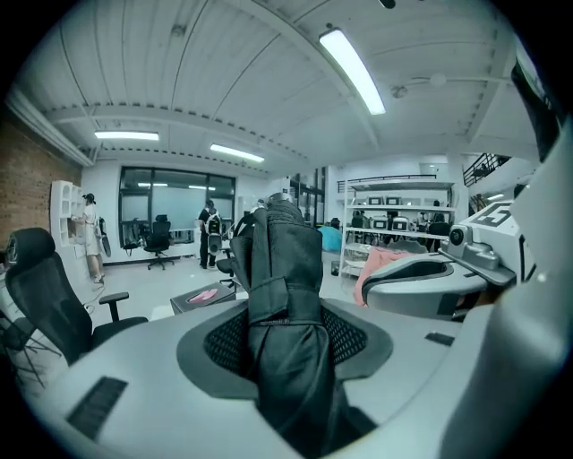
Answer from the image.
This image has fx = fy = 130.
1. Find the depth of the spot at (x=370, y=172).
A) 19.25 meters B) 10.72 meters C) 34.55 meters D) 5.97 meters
D
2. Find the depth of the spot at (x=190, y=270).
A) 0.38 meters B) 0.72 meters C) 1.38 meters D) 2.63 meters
D
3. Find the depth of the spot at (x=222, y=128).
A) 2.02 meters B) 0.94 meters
A
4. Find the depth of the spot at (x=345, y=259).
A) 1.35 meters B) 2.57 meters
B
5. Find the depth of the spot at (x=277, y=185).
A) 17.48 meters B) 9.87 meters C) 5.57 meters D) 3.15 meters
C
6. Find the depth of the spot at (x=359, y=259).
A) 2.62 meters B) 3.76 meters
A
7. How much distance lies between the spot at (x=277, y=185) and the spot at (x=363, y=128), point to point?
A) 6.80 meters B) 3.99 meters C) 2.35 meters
B
